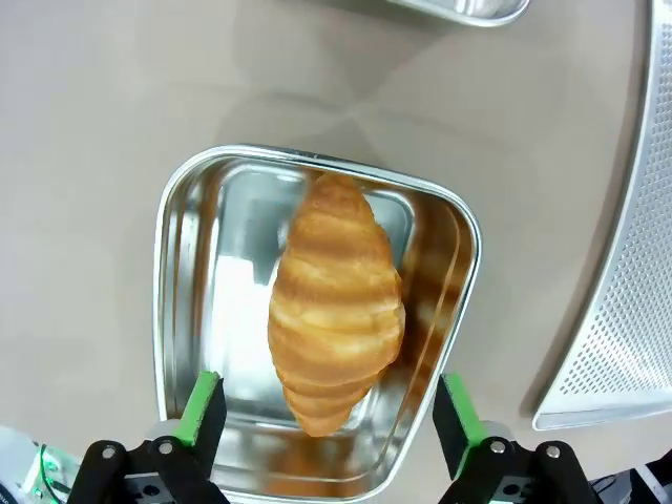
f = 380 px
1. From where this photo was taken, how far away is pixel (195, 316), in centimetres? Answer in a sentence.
Pixel (195, 316) sits 18.8 centimetres from the camera.
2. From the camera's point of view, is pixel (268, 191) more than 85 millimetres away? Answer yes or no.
Yes
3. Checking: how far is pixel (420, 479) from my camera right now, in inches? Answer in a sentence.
Pixel (420, 479) appears at a camera distance of 11.0 inches.
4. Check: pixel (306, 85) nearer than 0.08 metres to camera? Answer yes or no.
No
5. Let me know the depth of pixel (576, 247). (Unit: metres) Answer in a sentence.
Pixel (576, 247) is at a depth of 0.209 metres.
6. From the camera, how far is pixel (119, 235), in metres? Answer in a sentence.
Pixel (119, 235) appears at a camera distance of 0.184 metres.
